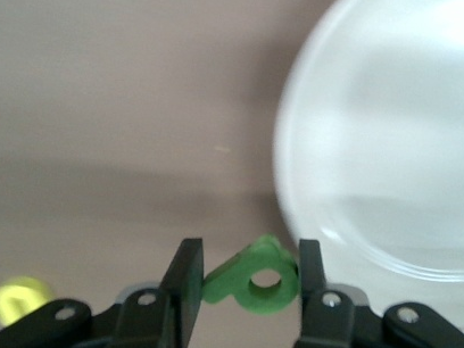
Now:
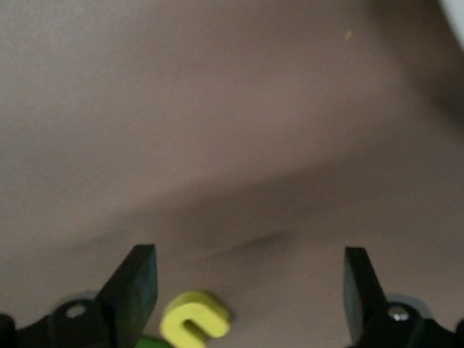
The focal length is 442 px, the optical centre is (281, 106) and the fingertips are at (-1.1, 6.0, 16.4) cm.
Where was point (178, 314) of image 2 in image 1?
[9, 292]
